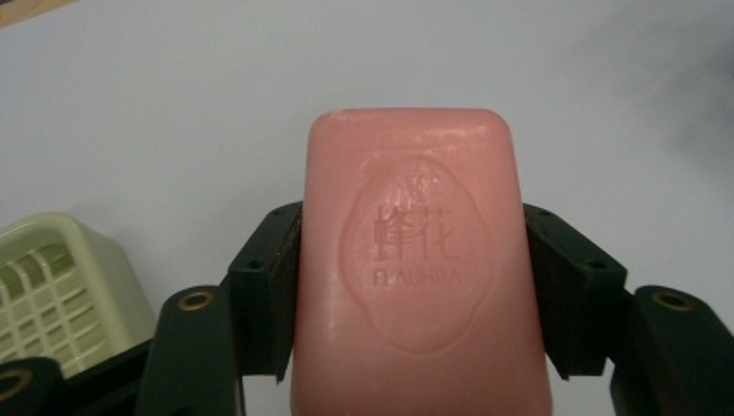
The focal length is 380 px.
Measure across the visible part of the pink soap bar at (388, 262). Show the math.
Physical size ≈ 4.9 cm
Edge pixels: (300, 262), (528, 262)
Size in pixels = 528 - 300 = 228 px
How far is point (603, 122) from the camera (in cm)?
23.3
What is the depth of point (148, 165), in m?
0.217
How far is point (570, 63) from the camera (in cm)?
25.8
